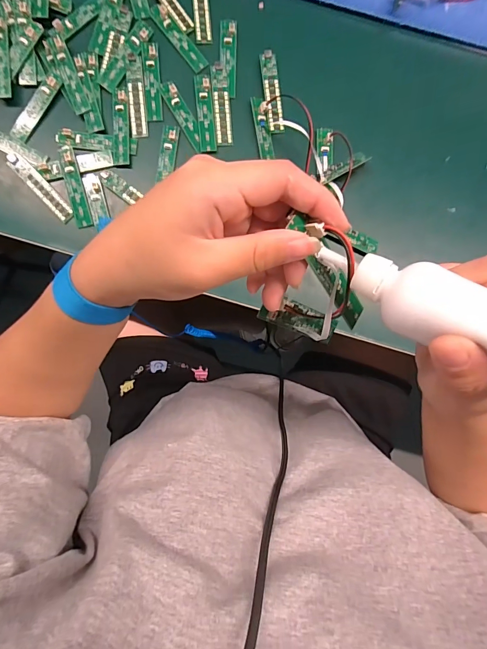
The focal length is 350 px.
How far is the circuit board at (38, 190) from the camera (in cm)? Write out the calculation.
Opposite edges: (7, 153), (70, 219)
Real size ≈ 9.7 cm
Apparent size = √((70 − 7)² + (219 − 153)²) = 91 px
Depth = focal length × real size / apparent size = 350 × 9.7 / 91 = 37.3 cm
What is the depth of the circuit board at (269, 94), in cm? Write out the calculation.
Opposite edges: (266, 49), (277, 133)
Real size ≈ 9.1 cm
Apparent size = √((277 − 266)² + (133 − 49)²) = 85 px
Depth = focal length × real size / apparent size = 350 × 9.1 / 85 = 37.5 cm
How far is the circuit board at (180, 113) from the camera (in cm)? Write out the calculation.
Opposite edges: (161, 84), (200, 150)
Real size ≈ 8.2 cm
Apparent size = √((200 − 161)² + (150 − 84)²) = 77 px
Depth = focal length × real size / apparent size = 350 × 8.2 / 77 = 37.3 cm
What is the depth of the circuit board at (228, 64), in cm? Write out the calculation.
Opposite edges: (230, 20), (230, 97)
Real size ≈ 8.4 cm
Apparent size = 97 − 20 = 77 px
Depth = focal length × real size / apparent size = 350 × 8.4 / 77 = 38.2 cm
